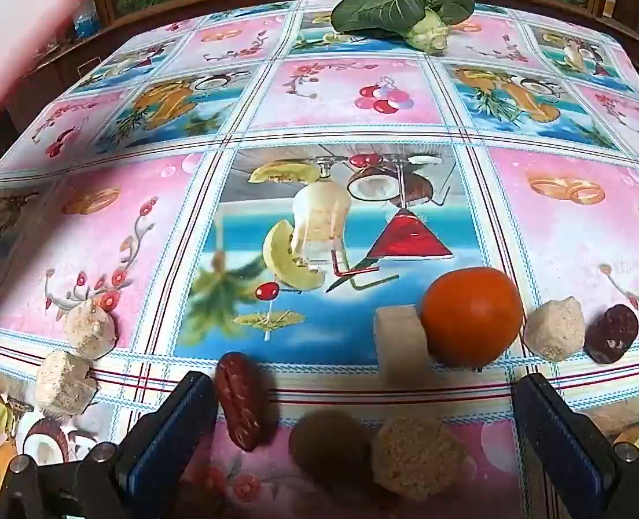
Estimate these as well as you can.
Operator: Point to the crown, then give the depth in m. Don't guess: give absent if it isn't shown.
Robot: absent
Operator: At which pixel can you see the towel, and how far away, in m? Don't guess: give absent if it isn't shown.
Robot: absent
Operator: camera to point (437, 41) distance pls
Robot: ~0.270 metres.
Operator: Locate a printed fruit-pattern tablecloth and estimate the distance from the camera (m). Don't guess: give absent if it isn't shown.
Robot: (359, 100), 0.227 metres
